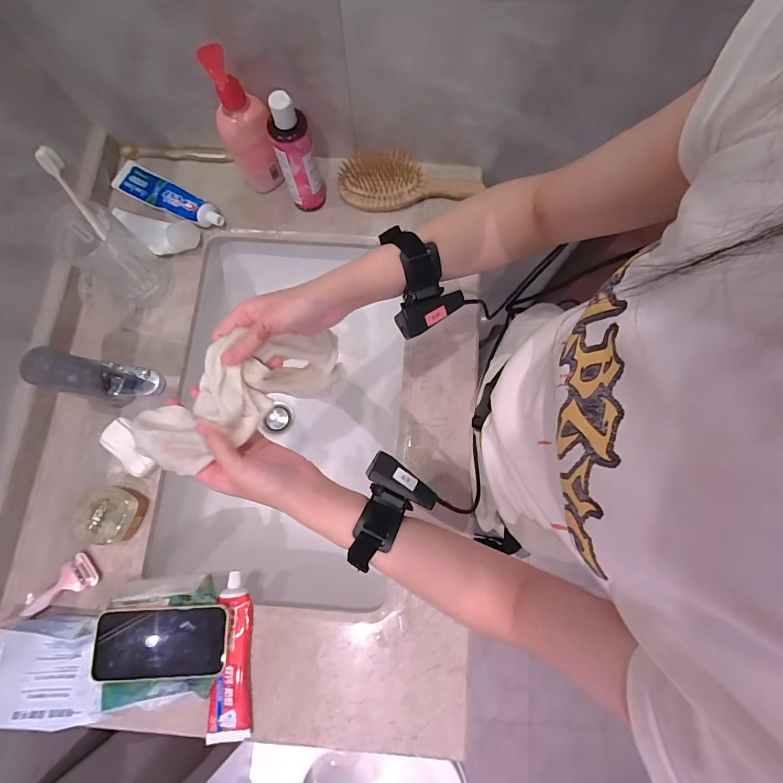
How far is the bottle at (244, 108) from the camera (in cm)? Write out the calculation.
Edges: (218, 42), (261, 193)
Actual span across the line of sight ≈ 21.1 cm
Span in the image = √((261 − 218)² + (193 − 42)²) = 157 px
Focal length ≈ 390 px
Depth = focal length × actual span / span in the image = 390 × 21.1 / 157 = 52.4 cm
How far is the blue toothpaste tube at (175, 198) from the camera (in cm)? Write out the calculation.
Edges: (118, 171), (223, 226)
Actual span across the line of sight ≈ 18.1 cm
Span in the image = √((223 − 118)² + (226 − 171)²) = 119 px
Depth = focal length × actual span / span in the image = 390 × 18.1 / 119 = 59.3 cm
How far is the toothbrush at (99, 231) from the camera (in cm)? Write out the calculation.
Edges: (37, 148), (149, 280)
Actual span across the line of sight ≈ 21.1 cm
Span in the image = √((149 − 37)² + (280 − 148)²) = 173 px
Depth = focal length × actual span / span in the image = 390 × 21.1 / 173 = 47.6 cm
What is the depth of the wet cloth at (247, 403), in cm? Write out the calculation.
Edges: (141, 450), (332, 331)
Actual span across the line of sight ≈ 21.9 cm
Span in the image = √((332 − 141)² + (450 − 331)²) = 225 px
Depth = focal length × actual span / span in the image = 390 × 21.9 / 225 = 38.0 cm
